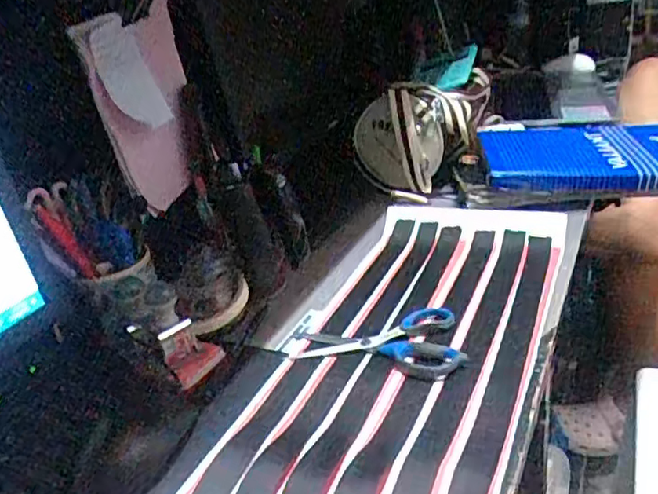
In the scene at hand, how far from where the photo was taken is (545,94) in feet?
4.83

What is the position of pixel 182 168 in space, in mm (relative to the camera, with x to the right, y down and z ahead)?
(-147, -78, 612)

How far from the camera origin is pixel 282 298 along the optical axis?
647 mm

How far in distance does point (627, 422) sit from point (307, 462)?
88.3 centimetres

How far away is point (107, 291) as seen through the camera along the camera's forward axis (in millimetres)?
562

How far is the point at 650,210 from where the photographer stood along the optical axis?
96.5cm

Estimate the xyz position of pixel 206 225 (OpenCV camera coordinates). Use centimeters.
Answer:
(-12.4, -2.2, 61.8)

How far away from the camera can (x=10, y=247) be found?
0.50 m

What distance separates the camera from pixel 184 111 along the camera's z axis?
24.94 inches

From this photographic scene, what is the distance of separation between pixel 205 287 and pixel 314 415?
171mm

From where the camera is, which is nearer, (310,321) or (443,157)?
(310,321)

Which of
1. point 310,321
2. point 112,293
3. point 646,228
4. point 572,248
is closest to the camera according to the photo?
point 112,293

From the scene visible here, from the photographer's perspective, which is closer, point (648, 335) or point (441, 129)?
point (441, 129)

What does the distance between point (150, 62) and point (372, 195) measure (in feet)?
1.23

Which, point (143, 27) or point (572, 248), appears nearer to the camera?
point (143, 27)

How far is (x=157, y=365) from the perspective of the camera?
550 mm

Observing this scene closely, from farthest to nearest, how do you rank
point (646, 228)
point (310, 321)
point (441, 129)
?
point (646, 228)
point (441, 129)
point (310, 321)

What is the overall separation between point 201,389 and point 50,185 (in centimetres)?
23.4

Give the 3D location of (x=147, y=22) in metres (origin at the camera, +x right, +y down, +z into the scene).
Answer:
(-0.172, -0.212, 0.576)

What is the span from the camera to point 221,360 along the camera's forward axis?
1.857 ft

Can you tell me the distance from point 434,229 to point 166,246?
0.32 metres

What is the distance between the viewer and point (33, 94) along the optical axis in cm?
54.4

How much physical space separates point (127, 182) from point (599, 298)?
0.86 meters
